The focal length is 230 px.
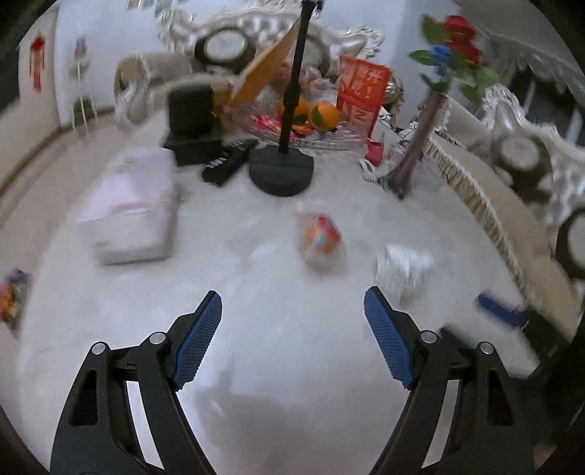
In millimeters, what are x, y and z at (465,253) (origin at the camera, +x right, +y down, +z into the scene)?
(278, 26, 282)

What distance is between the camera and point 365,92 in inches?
16.24

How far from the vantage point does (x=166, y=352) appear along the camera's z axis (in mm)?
65

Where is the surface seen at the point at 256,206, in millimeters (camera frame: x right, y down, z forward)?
(-43, -38, 271)

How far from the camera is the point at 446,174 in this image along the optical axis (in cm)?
82.7

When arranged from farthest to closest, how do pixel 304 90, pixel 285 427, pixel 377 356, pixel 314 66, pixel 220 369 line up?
pixel 314 66 → pixel 304 90 → pixel 377 356 → pixel 220 369 → pixel 285 427

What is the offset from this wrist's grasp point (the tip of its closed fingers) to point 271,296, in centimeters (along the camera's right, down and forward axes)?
(-1.8, 1.7, 6.2)

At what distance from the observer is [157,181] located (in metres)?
0.20

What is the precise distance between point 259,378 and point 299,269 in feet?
0.36

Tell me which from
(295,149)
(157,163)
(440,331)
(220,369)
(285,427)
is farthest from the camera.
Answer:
(295,149)

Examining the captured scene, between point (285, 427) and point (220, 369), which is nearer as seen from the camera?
point (285, 427)

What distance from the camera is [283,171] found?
30.0cm

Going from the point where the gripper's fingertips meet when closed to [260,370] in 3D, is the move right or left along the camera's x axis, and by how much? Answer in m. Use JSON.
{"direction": "left", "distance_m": 0.024}

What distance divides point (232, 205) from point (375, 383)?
9.56 inches

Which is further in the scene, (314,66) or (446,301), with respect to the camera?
(314,66)

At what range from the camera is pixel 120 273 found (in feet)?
0.57

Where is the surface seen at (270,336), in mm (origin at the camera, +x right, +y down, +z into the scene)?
(-17, 80, 167)

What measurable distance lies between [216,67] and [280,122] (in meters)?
1.19

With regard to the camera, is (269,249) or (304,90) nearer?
(269,249)

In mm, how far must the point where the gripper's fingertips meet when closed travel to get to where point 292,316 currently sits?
61

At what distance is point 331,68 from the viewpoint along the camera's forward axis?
1216 millimetres

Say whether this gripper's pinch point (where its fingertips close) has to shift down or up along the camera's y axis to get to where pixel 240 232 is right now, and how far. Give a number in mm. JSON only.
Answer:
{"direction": "up", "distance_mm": 40}

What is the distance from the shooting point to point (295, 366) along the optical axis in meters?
0.15

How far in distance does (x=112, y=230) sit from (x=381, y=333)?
0.21 meters

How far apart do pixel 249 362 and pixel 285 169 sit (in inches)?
9.69

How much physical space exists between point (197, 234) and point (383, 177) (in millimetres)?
316

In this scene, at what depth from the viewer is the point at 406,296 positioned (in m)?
0.21
